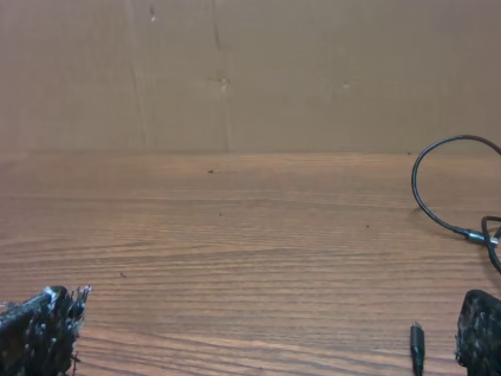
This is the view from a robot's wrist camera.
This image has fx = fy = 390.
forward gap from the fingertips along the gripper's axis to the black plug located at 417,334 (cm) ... 15.0
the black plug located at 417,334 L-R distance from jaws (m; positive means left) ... -0.113
